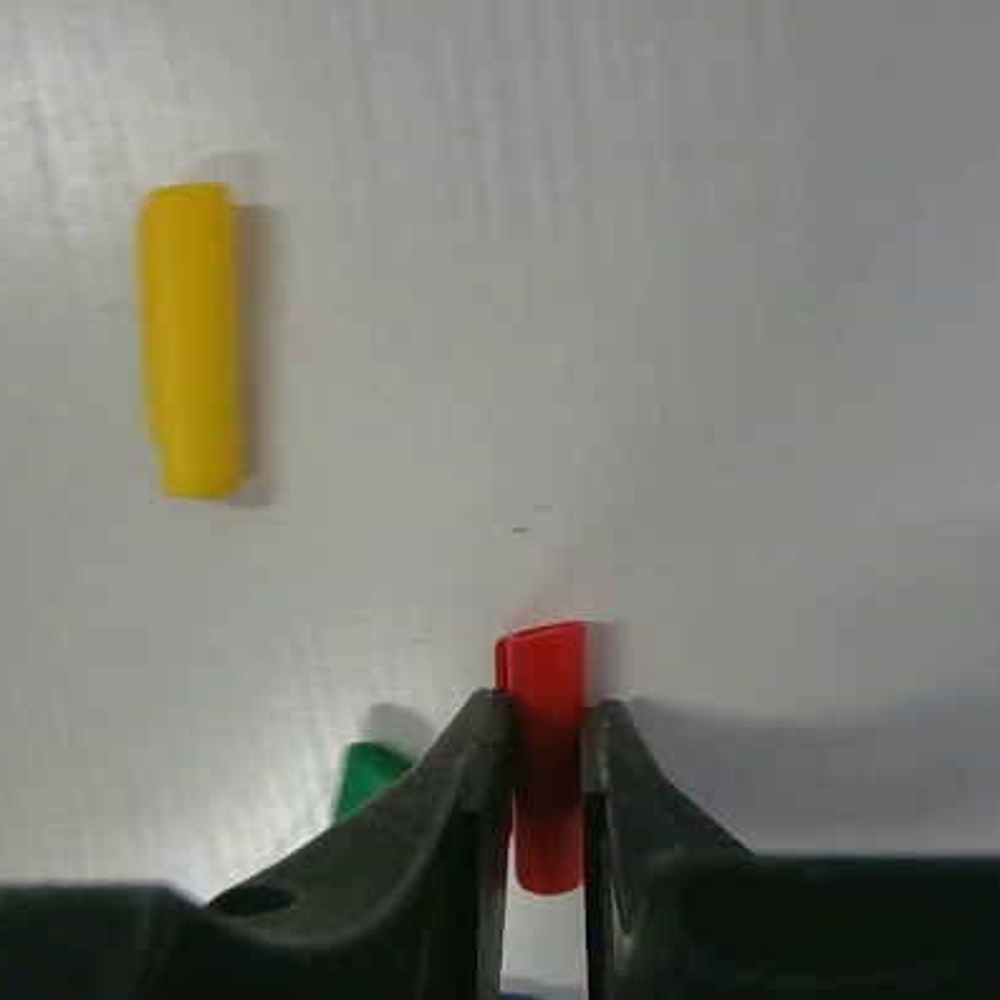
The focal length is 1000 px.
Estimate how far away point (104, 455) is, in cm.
14.6
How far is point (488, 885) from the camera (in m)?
0.111
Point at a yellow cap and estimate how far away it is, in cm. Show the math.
Location: (188, 220)
Opposite edges: (185, 185), (196, 496)
Apparent size = √((196 − 185)² + (496 − 185)²) = 311 px
Real size ≈ 4.1 cm
Distance from the camera = focal length × real size ÷ apparent size = 1000 × 4.1 ÷ 311 = 13.2 cm
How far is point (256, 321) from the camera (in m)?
0.140
